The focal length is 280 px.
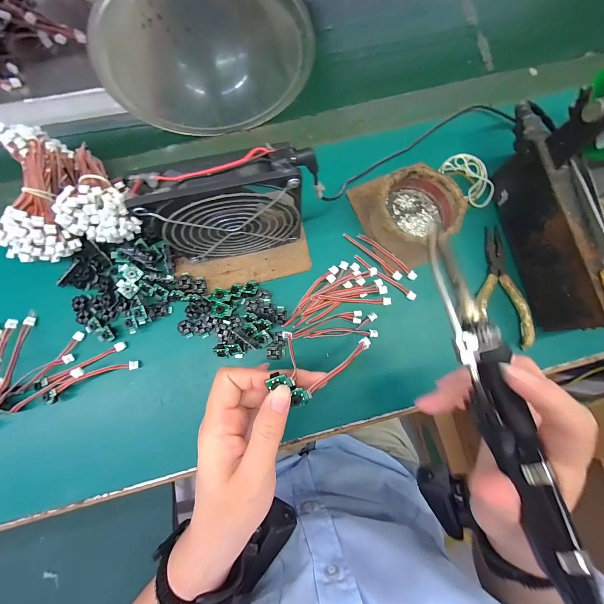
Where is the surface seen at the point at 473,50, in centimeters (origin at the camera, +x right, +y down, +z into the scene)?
(21.8, -32.0, 35.5)

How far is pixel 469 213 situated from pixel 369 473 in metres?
0.359

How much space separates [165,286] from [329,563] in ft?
0.915

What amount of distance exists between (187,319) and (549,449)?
0.940 ft

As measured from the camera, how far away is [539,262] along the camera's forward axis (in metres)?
0.279

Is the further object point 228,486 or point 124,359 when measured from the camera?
point 124,359

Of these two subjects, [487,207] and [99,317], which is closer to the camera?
[99,317]

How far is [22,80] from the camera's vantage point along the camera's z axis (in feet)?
1.109

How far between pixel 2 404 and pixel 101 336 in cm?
10.1

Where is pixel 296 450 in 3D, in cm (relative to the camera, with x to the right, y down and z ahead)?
(-0.8, 21.4, 40.2)

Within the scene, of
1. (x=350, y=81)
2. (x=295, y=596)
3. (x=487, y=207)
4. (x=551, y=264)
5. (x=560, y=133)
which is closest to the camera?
(x=295, y=596)

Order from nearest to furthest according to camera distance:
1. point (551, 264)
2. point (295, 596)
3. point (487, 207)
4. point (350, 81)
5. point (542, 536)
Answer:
point (542, 536), point (295, 596), point (551, 264), point (487, 207), point (350, 81)

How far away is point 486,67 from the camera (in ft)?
1.167

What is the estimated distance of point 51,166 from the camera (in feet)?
0.861

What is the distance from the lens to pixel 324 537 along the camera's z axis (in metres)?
0.245

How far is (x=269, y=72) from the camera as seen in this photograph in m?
0.279

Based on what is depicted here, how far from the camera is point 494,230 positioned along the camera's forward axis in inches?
12.19

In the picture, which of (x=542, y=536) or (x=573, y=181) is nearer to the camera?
(x=542, y=536)

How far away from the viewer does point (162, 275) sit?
288 millimetres

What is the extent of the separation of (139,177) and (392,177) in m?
0.225

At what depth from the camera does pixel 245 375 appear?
0.185 metres

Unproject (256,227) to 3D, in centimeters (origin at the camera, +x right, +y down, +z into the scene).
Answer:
(-4.7, -7.6, 28.4)

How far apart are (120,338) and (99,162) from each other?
188 mm
